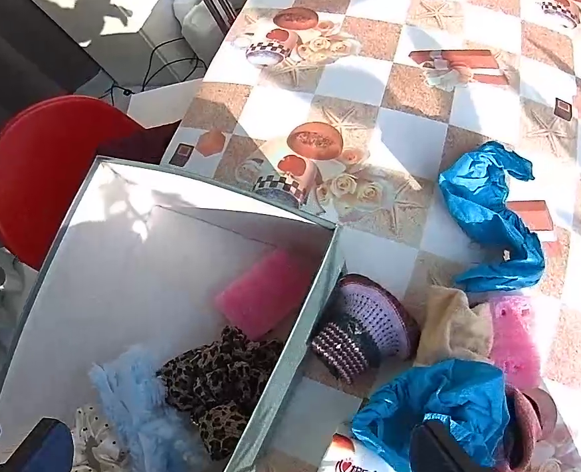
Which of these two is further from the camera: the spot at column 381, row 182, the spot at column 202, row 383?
The spot at column 381, row 182
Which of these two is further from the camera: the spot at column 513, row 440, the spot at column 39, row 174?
The spot at column 39, row 174
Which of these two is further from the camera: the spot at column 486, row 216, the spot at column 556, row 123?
The spot at column 556, row 123
